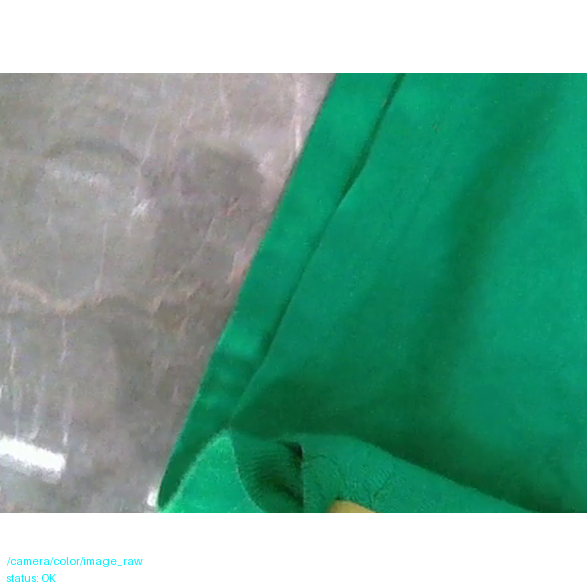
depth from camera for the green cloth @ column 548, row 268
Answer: 6.4 inches.
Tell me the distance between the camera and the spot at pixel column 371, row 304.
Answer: 6.2 inches.
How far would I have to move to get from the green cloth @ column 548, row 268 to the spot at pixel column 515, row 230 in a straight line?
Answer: 0.6 inches.
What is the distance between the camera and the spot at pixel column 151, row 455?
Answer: 6.2 inches.
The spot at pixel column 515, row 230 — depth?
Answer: 6.2 inches.
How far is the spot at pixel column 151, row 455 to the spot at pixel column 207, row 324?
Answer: 1.6 inches.
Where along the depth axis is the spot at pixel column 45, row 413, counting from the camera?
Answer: 5.9 inches.
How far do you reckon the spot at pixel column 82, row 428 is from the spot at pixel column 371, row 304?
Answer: 3.3 inches.
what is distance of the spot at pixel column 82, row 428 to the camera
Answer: 6.0 inches.
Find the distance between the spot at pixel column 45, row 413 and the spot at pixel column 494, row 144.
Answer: 5.5 inches.
